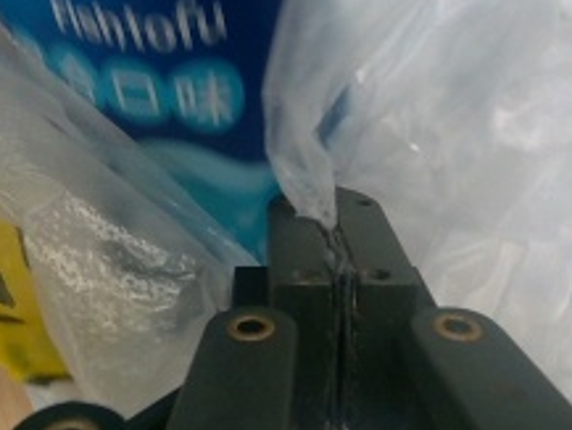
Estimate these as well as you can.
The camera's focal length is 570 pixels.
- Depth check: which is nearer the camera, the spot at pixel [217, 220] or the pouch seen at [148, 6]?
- the pouch seen at [148, 6]
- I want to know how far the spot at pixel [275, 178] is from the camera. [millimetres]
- roughly 105 millimetres
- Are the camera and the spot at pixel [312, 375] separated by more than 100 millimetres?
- nope
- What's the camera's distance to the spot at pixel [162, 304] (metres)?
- roughly 0.121 metres
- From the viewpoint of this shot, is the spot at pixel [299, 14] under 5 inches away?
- yep
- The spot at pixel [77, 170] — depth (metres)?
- roughly 0.115 metres
